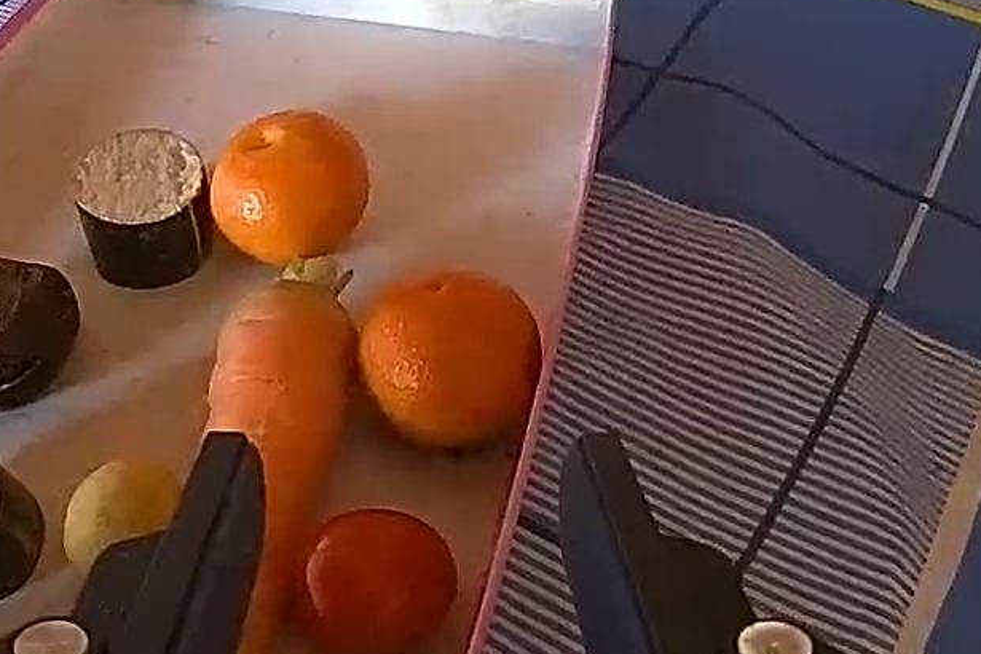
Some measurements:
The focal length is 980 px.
(1) After rotating the image a quarter turn to the left, would the carrot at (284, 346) sit above or below the orange at (452, 346)?
Solution: below
(2) Were the photo printed and hung upside down on a wall, which of the orange at (452, 346) or the red tomato at (382, 576) would be seen nearer the ceiling?
Solution: the red tomato
(3) Which side should I shove the carrot from, right or left, so it slides out of the frame across the more distant side edge?
Solution: left
